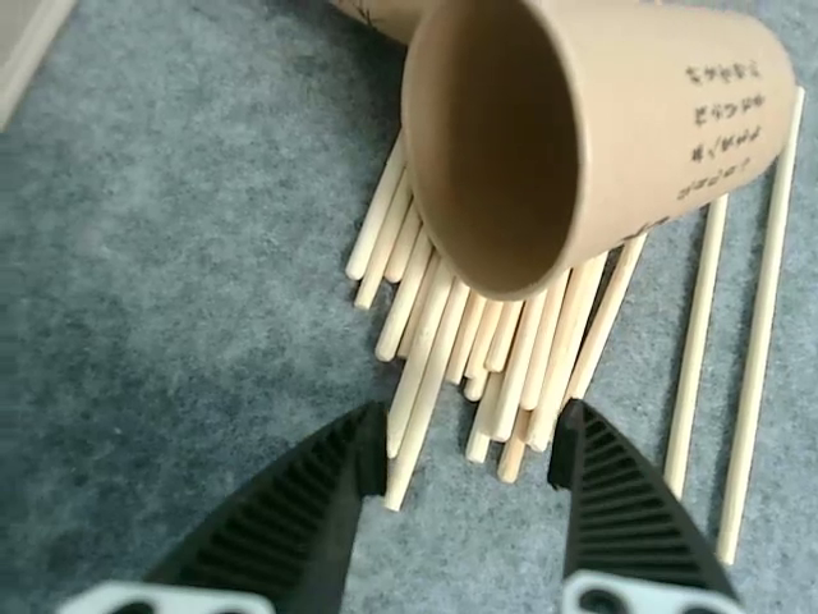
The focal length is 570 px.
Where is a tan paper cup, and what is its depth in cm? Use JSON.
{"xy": [657, 115], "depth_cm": 12.4}
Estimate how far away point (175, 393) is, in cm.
15.1
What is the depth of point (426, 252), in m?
0.17
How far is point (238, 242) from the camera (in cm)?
16.8
